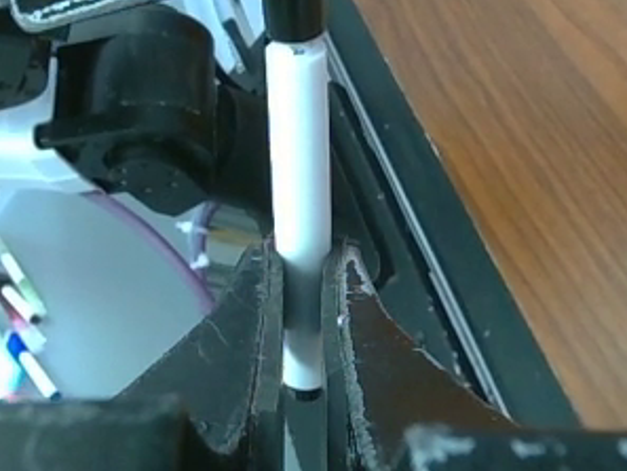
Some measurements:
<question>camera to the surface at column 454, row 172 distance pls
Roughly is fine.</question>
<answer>40 centimeters.</answer>
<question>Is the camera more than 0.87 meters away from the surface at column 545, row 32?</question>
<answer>No.</answer>
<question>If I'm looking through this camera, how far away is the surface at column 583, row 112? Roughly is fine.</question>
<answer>35 centimeters.</answer>
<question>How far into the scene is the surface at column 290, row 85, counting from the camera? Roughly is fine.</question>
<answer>12 centimeters.</answer>
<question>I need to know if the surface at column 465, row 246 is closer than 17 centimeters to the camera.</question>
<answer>No.</answer>
